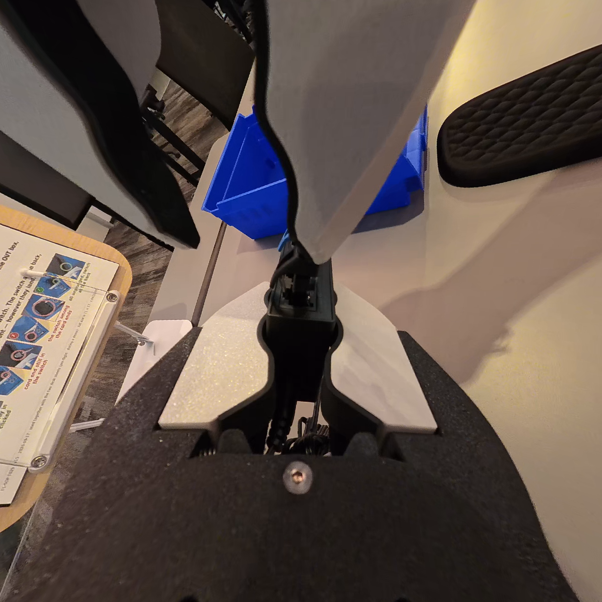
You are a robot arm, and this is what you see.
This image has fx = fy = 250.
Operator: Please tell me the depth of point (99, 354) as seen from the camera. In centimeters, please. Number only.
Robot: 32.9
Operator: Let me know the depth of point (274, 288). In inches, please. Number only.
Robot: 3.9
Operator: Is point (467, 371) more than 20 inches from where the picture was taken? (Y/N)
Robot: N
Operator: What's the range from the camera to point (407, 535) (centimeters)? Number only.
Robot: 4.3
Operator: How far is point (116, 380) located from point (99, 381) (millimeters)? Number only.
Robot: 299
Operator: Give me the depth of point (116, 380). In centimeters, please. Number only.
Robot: 194.4
